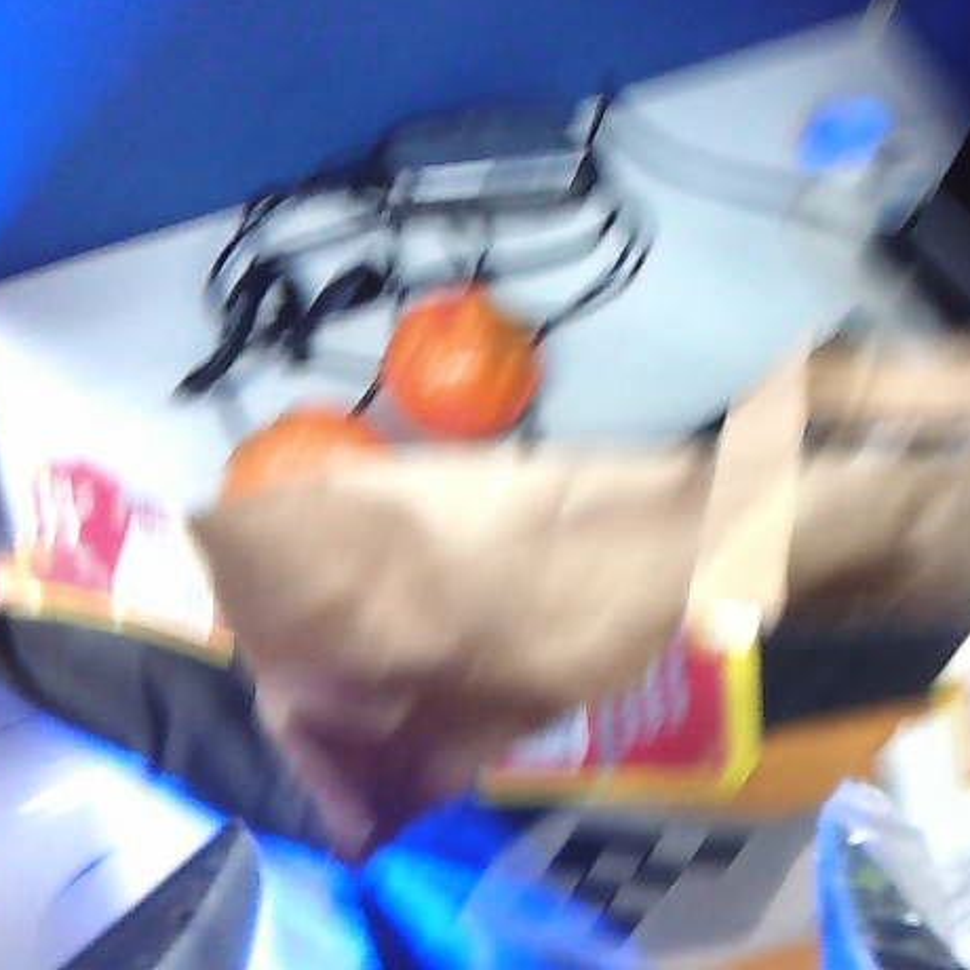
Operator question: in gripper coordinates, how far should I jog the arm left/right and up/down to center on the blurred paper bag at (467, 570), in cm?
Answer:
3.3 centimeters to the left and 6.6 centimeters down
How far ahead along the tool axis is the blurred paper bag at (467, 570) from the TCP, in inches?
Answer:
about 5.0 inches
